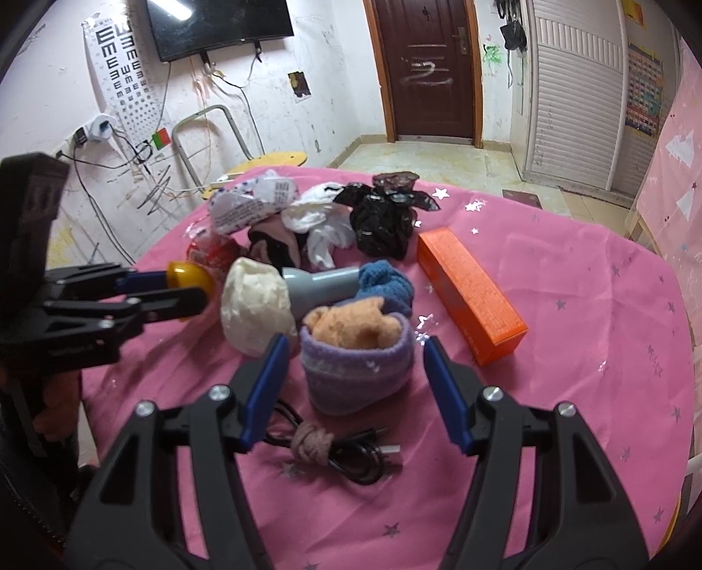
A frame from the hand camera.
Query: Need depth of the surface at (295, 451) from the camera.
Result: ~102 mm
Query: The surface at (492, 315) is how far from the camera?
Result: ~123 mm
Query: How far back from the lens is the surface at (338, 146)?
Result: ~2102 mm
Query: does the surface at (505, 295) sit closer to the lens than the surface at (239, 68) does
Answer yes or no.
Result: yes
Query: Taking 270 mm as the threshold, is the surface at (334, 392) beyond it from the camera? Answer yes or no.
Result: no
